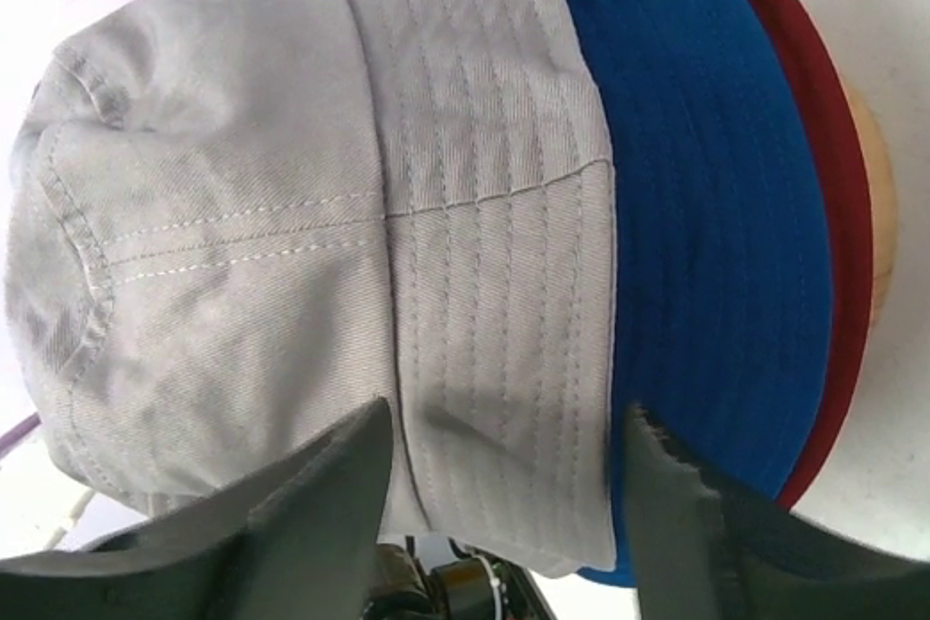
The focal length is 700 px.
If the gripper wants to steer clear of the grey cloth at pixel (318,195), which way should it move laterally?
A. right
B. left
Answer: A
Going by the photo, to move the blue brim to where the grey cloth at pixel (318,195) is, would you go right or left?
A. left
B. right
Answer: A
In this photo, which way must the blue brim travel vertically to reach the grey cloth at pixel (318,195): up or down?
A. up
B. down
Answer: A
